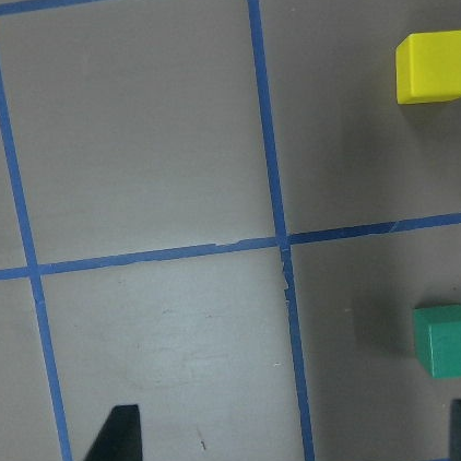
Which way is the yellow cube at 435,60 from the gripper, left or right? Right.
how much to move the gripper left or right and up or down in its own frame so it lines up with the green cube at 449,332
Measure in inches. 6.0 in right and 2.3 in down.
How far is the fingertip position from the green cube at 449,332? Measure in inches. 12.2 in.
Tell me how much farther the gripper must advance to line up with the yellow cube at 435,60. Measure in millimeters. 260 mm.
